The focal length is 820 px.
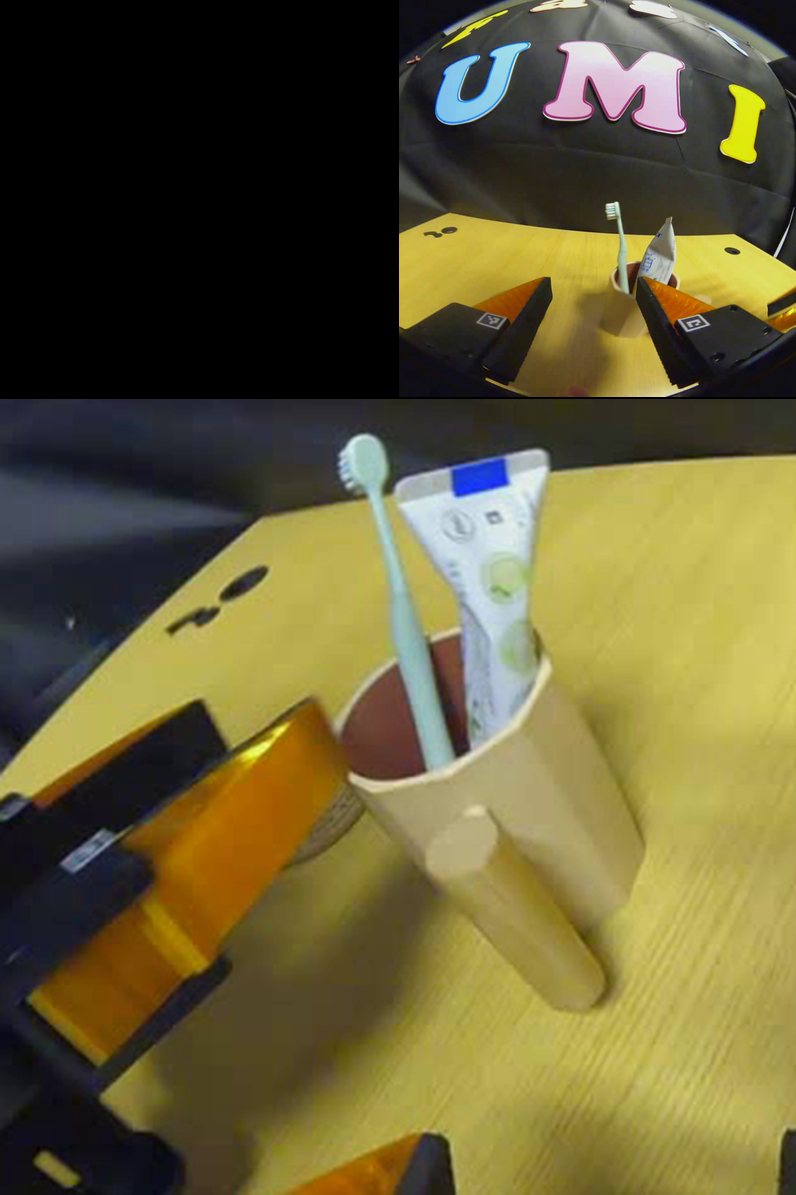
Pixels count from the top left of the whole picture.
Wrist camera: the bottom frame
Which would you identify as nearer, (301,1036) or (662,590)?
(301,1036)

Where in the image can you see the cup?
(519, 815)

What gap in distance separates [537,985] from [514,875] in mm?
54

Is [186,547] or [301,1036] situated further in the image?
[186,547]

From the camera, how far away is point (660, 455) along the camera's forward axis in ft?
1.669

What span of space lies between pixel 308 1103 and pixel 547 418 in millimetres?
520

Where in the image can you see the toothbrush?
(399,590)

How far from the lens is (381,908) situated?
34.7 centimetres

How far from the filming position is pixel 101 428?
0.762m

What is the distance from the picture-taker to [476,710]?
0.258m

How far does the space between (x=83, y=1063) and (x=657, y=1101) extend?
167 millimetres

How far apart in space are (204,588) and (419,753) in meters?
0.616

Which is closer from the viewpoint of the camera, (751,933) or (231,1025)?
(751,933)

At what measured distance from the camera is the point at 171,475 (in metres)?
0.823

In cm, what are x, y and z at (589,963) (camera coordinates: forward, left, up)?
(23.3, -5.6, -5.7)

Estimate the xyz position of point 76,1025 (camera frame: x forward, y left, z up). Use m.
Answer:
(0.186, 0.084, -0.064)

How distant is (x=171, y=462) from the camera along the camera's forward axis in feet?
2.611

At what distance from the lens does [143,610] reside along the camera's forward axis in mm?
1020

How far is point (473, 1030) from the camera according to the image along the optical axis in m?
0.279
